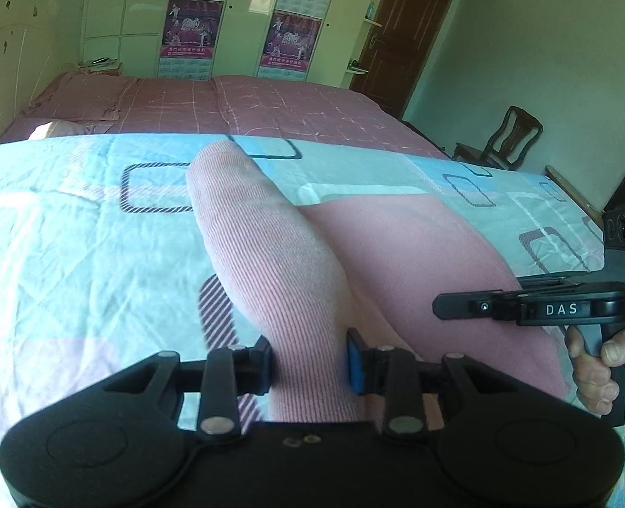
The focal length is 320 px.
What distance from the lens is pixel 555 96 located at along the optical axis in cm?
182.6

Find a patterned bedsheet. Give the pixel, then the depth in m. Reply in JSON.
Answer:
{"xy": [85, 246], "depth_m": 0.240}

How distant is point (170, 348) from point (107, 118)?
1.22 meters

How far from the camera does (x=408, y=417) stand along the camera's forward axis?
0.06m

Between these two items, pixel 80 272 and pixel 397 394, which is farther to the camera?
pixel 80 272

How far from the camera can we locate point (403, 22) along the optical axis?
2549mm

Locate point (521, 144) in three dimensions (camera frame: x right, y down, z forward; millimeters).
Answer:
(1808, -951, 2223)

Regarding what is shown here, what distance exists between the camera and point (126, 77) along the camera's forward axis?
1.34 metres

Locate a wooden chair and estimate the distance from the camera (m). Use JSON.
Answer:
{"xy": [509, 138], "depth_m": 2.290}

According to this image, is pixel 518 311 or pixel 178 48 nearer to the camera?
pixel 518 311

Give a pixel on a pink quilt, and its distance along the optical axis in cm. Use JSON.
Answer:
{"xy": [243, 104], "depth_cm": 125.5}

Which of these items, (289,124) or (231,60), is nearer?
(289,124)

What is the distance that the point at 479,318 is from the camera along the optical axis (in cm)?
18.8

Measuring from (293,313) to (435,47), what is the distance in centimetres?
384.9

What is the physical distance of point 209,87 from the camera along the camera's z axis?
4.744 feet

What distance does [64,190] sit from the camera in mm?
278

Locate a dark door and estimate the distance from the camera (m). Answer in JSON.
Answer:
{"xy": [402, 31], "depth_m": 2.630}

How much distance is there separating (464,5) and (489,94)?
3.852 ft

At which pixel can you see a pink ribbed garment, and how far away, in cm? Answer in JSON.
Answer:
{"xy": [278, 267], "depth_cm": 13.9}

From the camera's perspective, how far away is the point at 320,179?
44.6 cm

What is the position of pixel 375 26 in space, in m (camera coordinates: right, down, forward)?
(0.612, -2.216, 2.502)

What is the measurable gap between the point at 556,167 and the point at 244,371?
2.85 m
